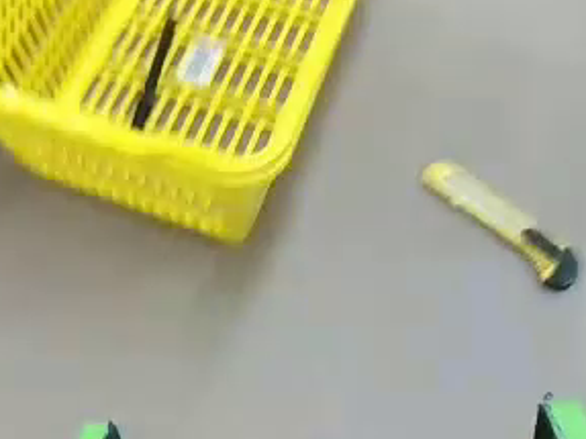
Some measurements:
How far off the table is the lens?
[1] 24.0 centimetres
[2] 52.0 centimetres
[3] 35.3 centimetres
[2] 52.0 centimetres
